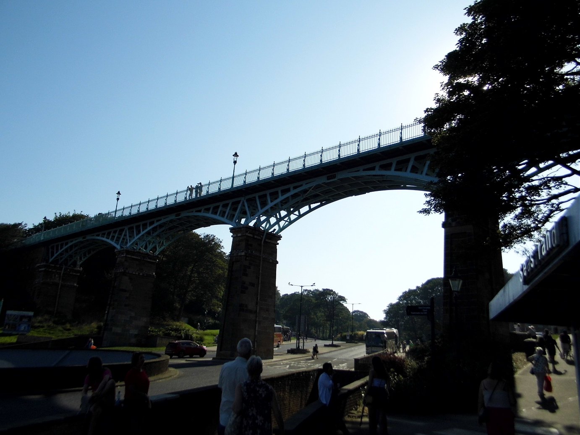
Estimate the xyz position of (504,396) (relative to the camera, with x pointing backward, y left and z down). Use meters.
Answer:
(-5.64, -2.95, 2.46)

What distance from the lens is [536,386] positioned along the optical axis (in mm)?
13711

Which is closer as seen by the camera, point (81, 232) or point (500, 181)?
point (500, 181)

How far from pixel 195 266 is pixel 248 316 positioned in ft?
109

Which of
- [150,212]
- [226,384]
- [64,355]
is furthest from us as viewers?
[150,212]

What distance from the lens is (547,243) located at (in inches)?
237

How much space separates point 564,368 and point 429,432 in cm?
1126

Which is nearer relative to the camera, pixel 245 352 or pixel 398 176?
pixel 245 352

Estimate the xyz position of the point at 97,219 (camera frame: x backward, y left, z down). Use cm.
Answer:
(-4566, 2143, 23)

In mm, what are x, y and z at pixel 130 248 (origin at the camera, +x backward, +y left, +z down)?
(-40344, 15683, 3091)

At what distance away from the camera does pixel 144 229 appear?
41.0 meters

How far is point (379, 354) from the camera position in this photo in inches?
686

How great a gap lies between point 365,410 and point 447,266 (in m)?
9.42

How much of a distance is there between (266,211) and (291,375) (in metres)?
18.1

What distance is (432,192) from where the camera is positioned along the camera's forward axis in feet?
46.9

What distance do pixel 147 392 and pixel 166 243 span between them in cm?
3745

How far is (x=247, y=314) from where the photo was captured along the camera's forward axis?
92.9ft

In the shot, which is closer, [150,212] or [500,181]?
[500,181]

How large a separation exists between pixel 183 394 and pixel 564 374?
14596 mm

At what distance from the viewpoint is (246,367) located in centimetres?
485

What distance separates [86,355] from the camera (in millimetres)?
21000

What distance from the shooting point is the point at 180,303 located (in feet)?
207

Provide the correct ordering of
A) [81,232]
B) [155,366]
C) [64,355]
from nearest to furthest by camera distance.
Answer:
1. [155,366]
2. [64,355]
3. [81,232]
